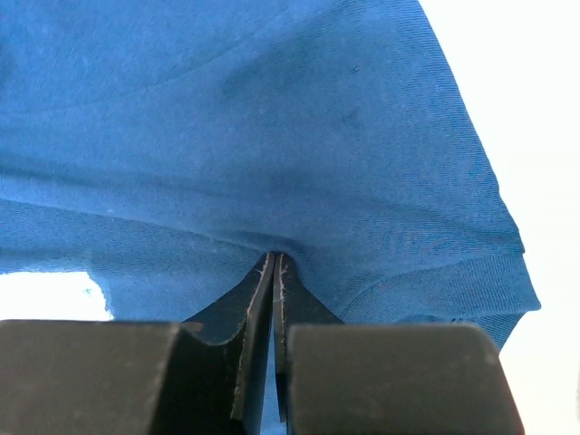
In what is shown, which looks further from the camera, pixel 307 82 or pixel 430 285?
pixel 430 285

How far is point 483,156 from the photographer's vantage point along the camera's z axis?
13.2 centimetres

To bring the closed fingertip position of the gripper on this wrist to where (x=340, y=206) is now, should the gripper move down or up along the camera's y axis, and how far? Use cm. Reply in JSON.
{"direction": "up", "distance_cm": 2.3}

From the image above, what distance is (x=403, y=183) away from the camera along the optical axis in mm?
135

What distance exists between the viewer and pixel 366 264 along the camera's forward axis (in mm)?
145

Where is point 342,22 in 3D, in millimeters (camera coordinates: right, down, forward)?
(18, -70, 123)

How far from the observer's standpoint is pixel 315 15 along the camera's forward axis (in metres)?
0.122

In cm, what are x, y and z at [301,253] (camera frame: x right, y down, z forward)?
(0.5, 1.2, 14.6)

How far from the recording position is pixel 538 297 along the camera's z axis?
0.474 ft

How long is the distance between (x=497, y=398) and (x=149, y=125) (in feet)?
0.449

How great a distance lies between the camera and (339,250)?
0.473 feet

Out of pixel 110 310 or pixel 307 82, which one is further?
pixel 110 310

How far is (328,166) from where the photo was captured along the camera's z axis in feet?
0.439

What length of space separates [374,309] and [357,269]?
2.0cm

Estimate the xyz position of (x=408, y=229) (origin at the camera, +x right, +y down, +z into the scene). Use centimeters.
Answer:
(4.7, 0.3, 14.2)

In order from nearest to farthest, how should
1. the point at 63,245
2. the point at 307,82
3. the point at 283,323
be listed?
1. the point at 283,323
2. the point at 307,82
3. the point at 63,245

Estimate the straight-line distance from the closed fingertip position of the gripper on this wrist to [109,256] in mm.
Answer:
71

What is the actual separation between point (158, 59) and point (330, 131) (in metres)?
0.069

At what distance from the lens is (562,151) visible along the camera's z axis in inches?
5.12

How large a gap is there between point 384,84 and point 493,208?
0.064m

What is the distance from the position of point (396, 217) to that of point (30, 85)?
0.485 ft

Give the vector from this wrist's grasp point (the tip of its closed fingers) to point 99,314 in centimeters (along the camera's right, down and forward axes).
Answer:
(-8.1, 2.5, 1.2)

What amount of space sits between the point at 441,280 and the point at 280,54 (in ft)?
0.359

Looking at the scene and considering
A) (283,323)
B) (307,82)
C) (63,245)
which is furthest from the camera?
(63,245)

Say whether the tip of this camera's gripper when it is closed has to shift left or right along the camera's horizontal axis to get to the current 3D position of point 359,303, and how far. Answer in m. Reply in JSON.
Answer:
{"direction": "right", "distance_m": 0.035}

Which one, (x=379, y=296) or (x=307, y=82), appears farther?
(x=379, y=296)

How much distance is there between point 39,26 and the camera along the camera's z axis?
0.126 metres
